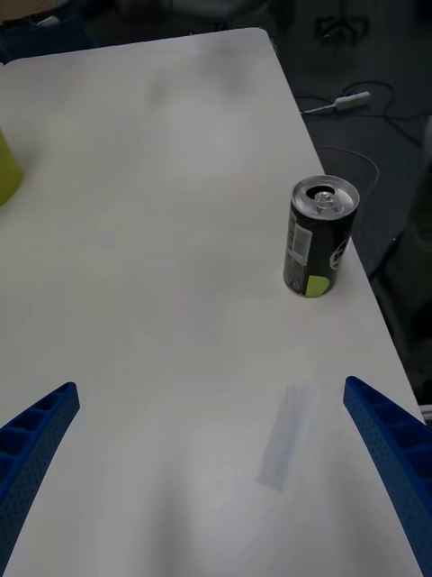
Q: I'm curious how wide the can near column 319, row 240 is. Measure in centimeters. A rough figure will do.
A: Just about 5 cm.
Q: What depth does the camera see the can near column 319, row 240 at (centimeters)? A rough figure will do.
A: Depth: 28 cm.
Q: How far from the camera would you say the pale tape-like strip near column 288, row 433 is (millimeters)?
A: Depth: 274 mm.
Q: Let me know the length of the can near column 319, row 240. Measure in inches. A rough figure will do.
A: That's around 4 in.
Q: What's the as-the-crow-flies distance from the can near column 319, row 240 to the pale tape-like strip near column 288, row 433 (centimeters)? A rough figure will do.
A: Estimated: 15 cm.
